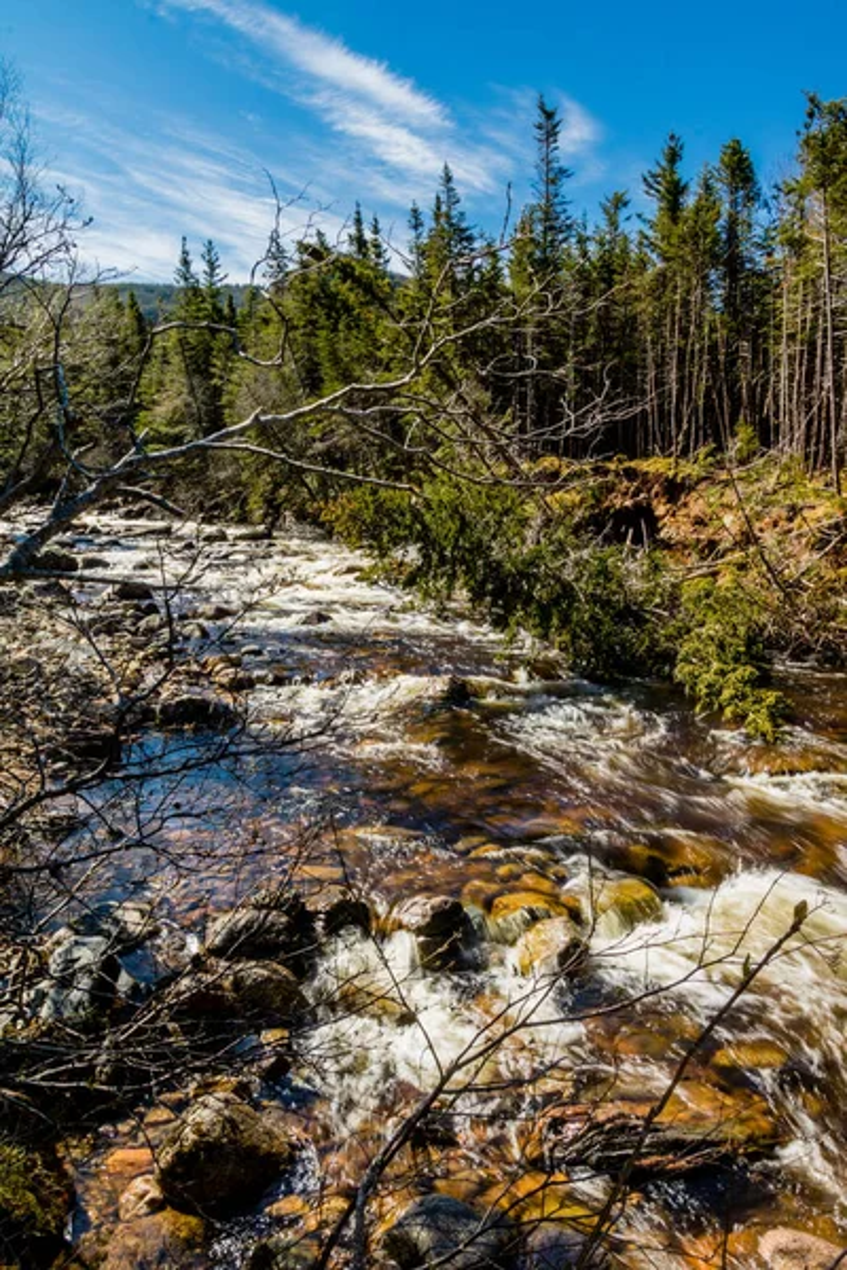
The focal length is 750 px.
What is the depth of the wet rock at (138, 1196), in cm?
375.2
